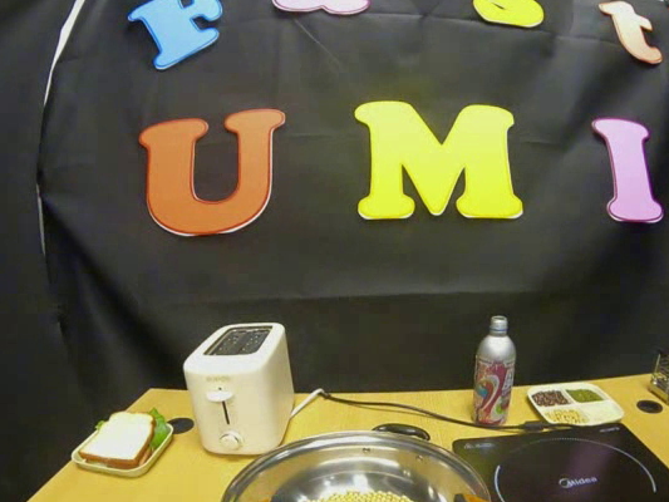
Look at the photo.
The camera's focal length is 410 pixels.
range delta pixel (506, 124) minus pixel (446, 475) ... 452 millimeters
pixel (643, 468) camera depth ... 290 millimeters
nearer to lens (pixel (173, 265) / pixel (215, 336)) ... Pixel (215, 336)
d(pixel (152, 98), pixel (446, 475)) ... 978 millimeters
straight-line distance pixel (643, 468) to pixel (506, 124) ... 795 millimeters
